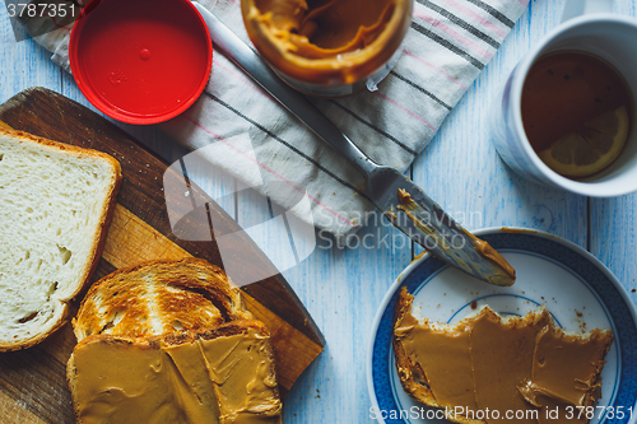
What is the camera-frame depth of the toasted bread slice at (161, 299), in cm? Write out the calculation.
Opposite edges: (72, 320), (240, 295)
Physical size parallel to the image plane ≈ 8.9 cm
Size in the image = √((240 - 72)² + (320 - 295)²) = 170 px
Focal length ≈ 910 px
Depth = focal length × physical size / size in the image = 910 × 8.9 / 170 = 47.6 cm
